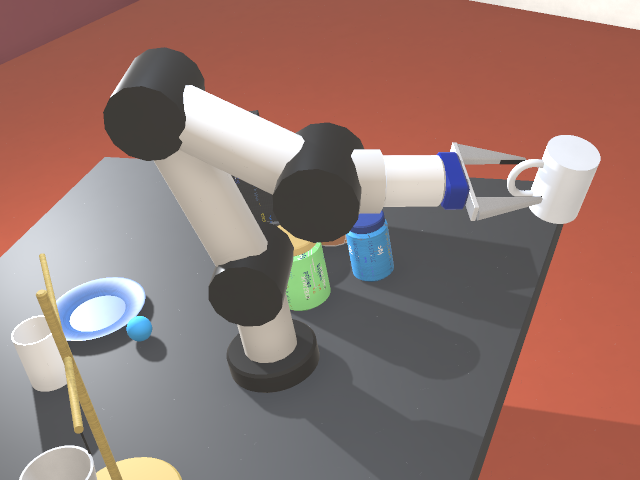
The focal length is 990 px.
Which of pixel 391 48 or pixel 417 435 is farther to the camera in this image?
pixel 391 48

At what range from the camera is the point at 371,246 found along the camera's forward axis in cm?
154.3

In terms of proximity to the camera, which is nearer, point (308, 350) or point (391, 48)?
point (308, 350)

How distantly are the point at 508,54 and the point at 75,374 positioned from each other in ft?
9.384

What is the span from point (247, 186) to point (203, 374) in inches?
15.18

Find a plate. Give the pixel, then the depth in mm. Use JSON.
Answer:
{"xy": [99, 307], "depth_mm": 1650}

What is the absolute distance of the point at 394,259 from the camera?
1.628 meters

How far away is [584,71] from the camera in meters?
3.476

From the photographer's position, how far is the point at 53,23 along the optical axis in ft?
15.172

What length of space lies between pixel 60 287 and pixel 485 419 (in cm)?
80.8

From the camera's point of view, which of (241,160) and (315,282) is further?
(315,282)

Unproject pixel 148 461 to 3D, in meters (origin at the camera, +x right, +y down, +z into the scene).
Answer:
(-0.228, 0.294, 1.319)

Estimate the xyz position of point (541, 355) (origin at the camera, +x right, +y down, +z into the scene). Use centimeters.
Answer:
(51.8, 27.0, 232.1)

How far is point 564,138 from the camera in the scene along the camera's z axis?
122.7 cm

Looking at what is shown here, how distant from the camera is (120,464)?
1323mm

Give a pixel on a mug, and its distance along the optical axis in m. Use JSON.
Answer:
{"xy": [559, 178], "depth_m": 1.202}

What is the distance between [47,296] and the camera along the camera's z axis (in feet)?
3.562

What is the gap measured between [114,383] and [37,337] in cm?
14.5

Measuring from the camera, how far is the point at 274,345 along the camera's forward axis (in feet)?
4.583
